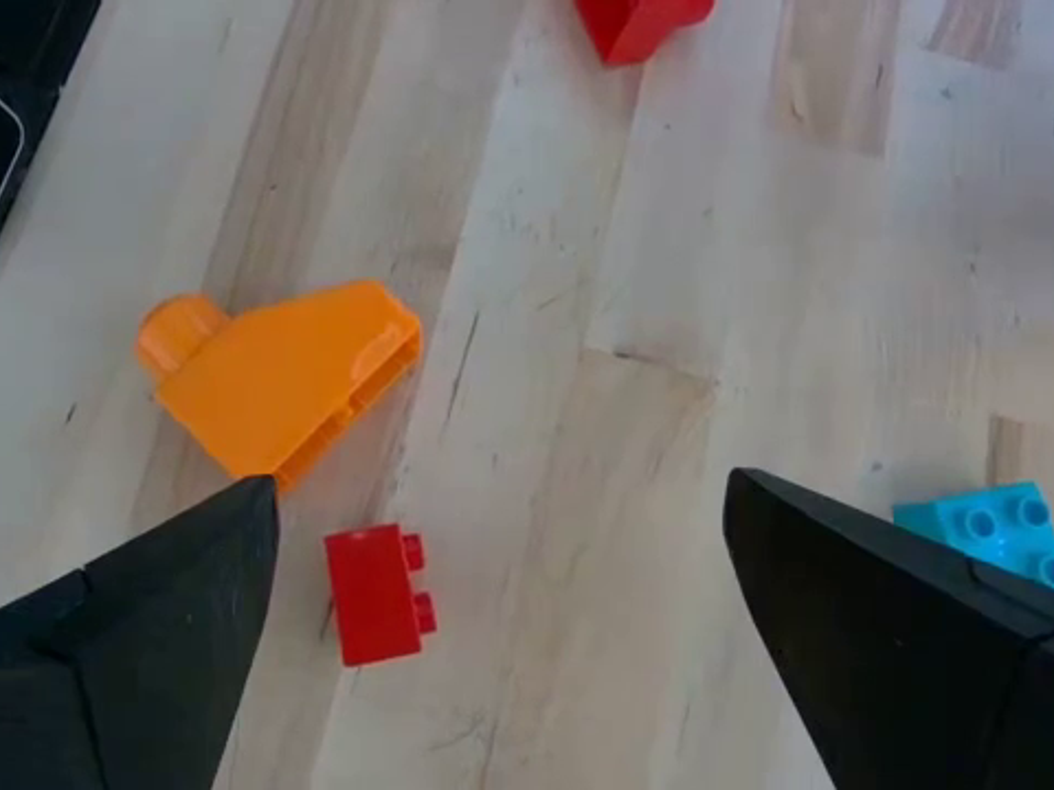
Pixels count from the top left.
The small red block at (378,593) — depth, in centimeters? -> 17.6
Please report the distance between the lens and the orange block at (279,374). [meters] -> 0.186
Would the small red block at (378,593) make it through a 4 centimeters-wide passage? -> yes
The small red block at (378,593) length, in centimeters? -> 3.2
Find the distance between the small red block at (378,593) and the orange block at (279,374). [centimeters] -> 6.1
